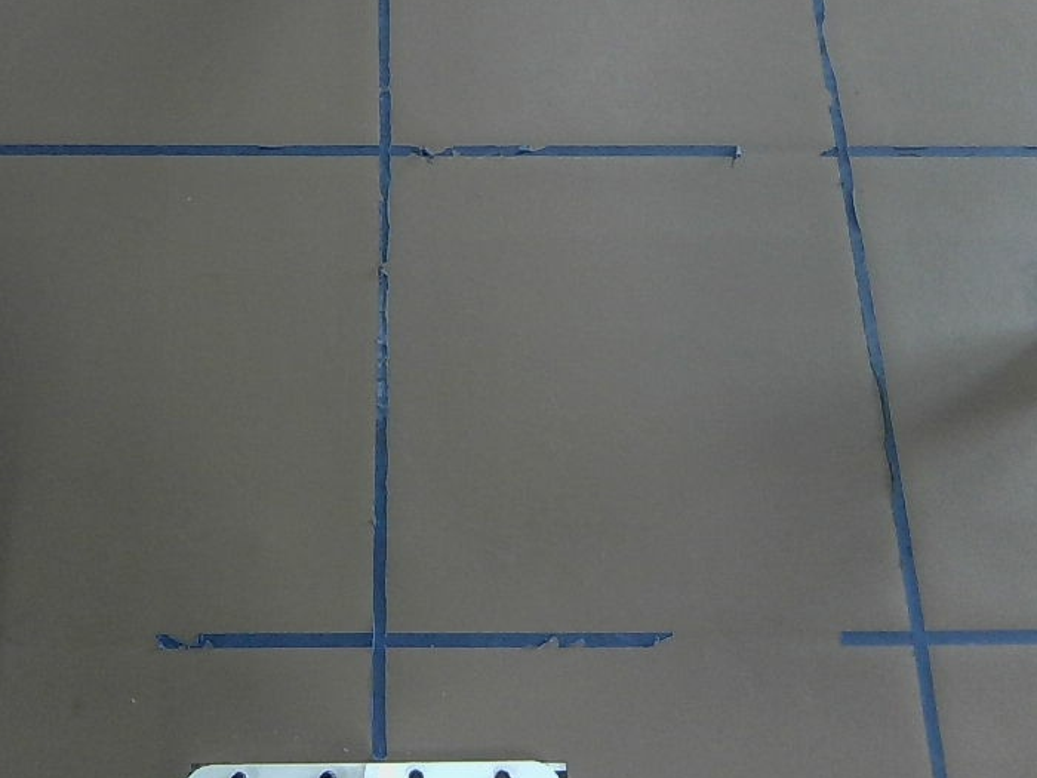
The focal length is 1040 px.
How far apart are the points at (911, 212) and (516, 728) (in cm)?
53.5
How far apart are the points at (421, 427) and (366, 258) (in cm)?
14.7
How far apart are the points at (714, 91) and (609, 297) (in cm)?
22.3
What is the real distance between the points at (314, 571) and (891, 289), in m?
0.52
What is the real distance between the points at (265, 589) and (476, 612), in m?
0.16
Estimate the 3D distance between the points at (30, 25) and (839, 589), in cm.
82.2
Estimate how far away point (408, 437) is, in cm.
81.1
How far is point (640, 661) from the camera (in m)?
0.76
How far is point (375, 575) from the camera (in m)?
0.77
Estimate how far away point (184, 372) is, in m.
0.83
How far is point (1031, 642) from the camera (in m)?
0.76
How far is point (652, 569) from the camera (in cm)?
77.7
